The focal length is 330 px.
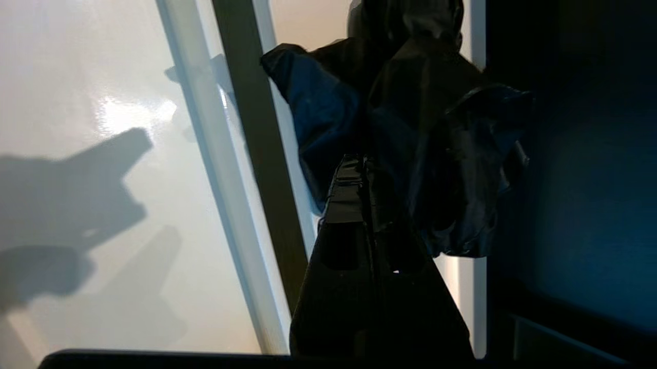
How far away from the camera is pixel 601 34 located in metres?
0.351

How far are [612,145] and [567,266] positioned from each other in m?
0.183

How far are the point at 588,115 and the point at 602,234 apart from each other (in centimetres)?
15.7

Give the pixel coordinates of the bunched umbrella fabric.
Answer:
(410,103)

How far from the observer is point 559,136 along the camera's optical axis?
0.414 meters

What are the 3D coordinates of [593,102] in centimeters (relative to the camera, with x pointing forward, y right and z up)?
(37.8, 30.9, 9.8)

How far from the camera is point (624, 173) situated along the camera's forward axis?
1.254 ft

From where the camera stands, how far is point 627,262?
413 mm

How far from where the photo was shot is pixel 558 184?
1.425 feet

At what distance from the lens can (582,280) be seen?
0.457 meters

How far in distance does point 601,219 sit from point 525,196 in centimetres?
8.9

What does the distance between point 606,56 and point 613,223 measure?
0.664 ft

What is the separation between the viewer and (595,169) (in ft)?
1.312

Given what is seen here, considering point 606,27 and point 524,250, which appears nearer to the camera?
point 606,27

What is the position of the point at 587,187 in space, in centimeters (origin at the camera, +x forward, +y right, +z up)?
(41.2, 32.8, -0.1)

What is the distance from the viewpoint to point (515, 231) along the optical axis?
49.9cm
